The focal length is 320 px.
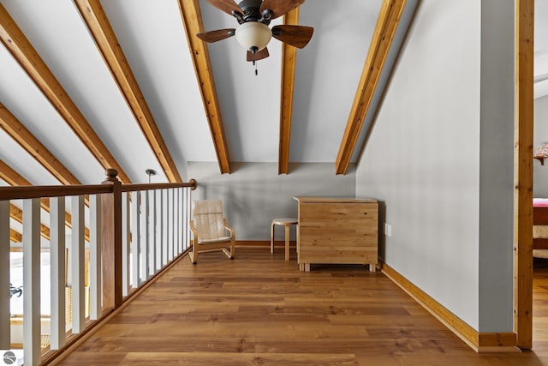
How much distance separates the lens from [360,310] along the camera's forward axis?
7.81 ft

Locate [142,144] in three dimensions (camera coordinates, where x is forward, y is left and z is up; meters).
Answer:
(4.30, 1.79, 0.52)

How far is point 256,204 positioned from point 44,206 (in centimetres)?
337

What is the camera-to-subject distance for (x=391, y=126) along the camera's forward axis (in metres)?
3.24

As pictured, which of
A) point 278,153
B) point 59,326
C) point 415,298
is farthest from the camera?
point 278,153

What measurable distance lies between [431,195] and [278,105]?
2.06m

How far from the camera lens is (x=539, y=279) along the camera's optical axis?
3100 millimetres

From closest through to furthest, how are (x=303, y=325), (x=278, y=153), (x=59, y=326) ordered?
(x=59, y=326)
(x=303, y=325)
(x=278, y=153)

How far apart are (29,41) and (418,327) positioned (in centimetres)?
410

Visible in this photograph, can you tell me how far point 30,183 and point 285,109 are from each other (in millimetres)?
4120

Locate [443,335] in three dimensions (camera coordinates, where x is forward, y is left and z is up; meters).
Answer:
(2.02, -1.08, -0.97)

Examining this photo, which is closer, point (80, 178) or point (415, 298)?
point (415, 298)

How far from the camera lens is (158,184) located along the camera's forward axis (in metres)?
3.26

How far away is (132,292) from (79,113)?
7.67ft

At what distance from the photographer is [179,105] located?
374 centimetres

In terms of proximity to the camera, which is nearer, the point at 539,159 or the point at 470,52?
the point at 470,52

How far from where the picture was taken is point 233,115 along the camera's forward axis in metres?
3.95

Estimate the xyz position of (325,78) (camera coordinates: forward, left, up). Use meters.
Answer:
(3.44, -0.56, 1.14)

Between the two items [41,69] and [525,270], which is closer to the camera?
[525,270]

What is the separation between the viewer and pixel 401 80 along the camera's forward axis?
300 centimetres

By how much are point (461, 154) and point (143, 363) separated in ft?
7.37

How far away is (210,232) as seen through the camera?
4.18 meters

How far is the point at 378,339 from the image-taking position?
1965 millimetres
